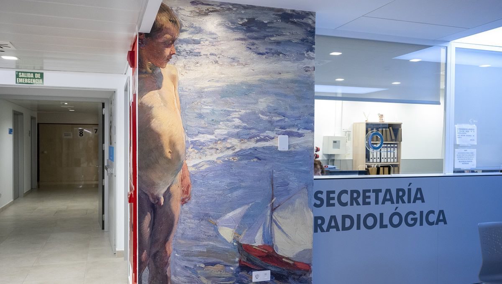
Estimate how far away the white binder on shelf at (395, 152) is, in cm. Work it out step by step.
Edges: (395, 144), (395, 162)
Actual size: about 24.1 cm
Apparent size = 162 - 144 = 18 px
Focal length: about 390 px
Distance from the camera = focal length * actual size / apparent size = 390 * 24.1 / 18 = 522.2 cm
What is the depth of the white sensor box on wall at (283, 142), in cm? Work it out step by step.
Edges: (283, 135), (283, 151)
Actual size: about 14.0 cm
Apparent size = 151 - 135 = 16 px
Distance from the camera = focal length * actual size / apparent size = 390 * 14.0 / 16 = 341.2 cm
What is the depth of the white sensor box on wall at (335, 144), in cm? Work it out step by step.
Edges: (322, 145), (346, 145)
Actual size: about 33.5 cm
Apparent size = 346 - 322 = 24 px
Distance from the camera = focal length * actual size / apparent size = 390 * 33.5 / 24 = 544.4 cm
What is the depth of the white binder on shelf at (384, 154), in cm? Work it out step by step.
Edges: (384, 144), (384, 162)
Actual size: about 23.4 cm
Apparent size = 162 - 144 = 18 px
Distance from the camera = focal length * actual size / apparent size = 390 * 23.4 / 18 = 507.0 cm
